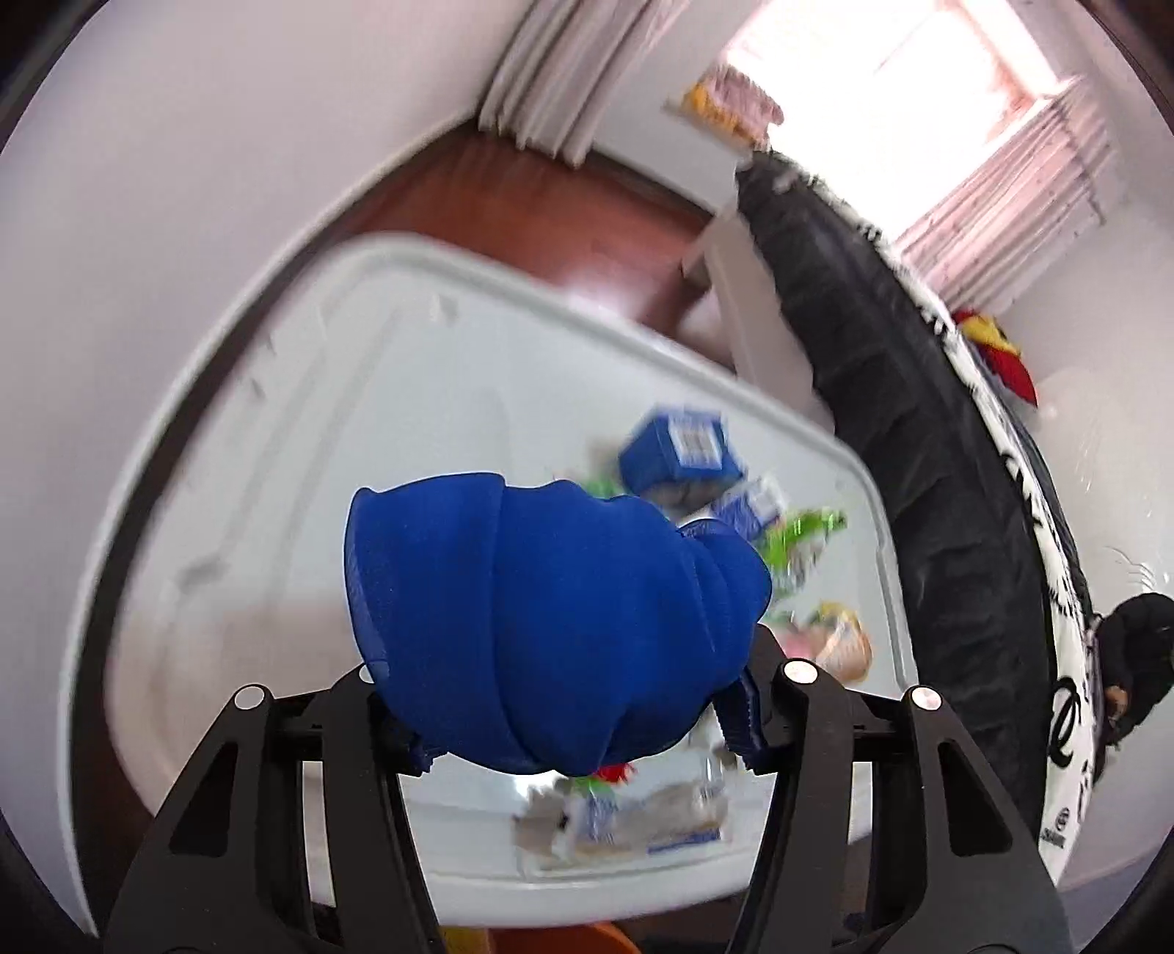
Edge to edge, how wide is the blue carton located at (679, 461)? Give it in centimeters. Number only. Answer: 7.8
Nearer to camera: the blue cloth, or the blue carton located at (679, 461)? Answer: blue cloth
